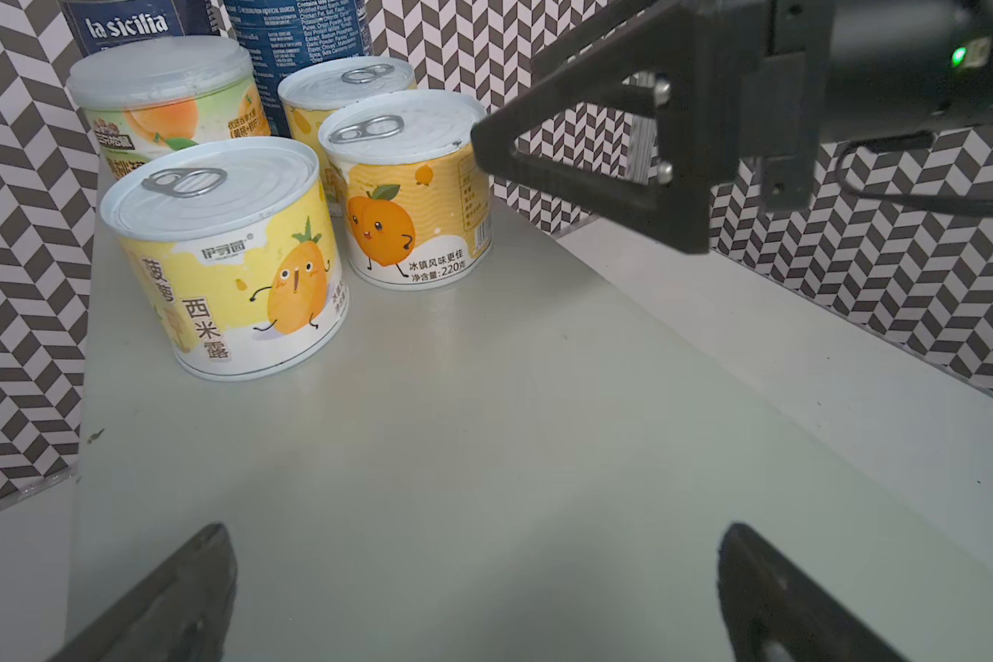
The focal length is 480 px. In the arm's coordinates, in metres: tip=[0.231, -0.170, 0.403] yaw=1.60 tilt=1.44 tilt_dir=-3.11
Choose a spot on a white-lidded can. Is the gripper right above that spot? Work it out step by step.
White-lidded can: at (410, 179)
Spot straight below the gripper: (478, 650)
Gap right in the picture ≈ -0.019 m
Gap up in the picture ≈ 0.132 m
Picture right, in the arm's axes = (cos(yaw), sin(yaw)) = (cos(1.60), sin(1.60)) = (-0.029, 1.000)
Picture up, in the arm's axes = (-sin(yaw), cos(yaw)) = (-1.000, -0.029)
Move = gap right × picture right + gap up × picture up = -0.019 × (-0.029, 1.000) + 0.132 × (-1.000, -0.029) = (-0.131, -0.023) m
Goal = tip + move = (0.231, -0.170) + (-0.131, -0.023) = (0.100, -0.193) m
Distance to move = √((-0.131)² + (-0.023)²) = 0.133 m
Lined up (within 0.02 m)? 0.133 ≥ 0.02, so no
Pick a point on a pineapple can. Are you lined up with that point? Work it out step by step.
Pineapple can: at (221, 218)
Spot straight below the gripper: (478, 650)
Gap right in the picture ≈ -0.079 m
Gap up in the picture ≈ 0.094 m
Picture right, in the arm's axes = (cos(yaw), sin(yaw)) = (cos(1.60), sin(1.60)) = (-0.029, 1.000)
Picture up, in the arm's axes = (-sin(yaw), cos(yaw)) = (-1.000, -0.029)
Move = gap right × picture right + gap up × picture up = -0.079 × (-0.029, 1.000) + 0.094 × (-1.000, -0.029) = (-0.092, -0.082) m
Goal = tip + move = (0.231, -0.170) + (-0.092, -0.082) = (0.139, -0.252) m
Distance to move = √((-0.092)² + (-0.082)²) = 0.123 m
Lined up (within 0.02 m)? 0.123 ≥ 0.02, so no
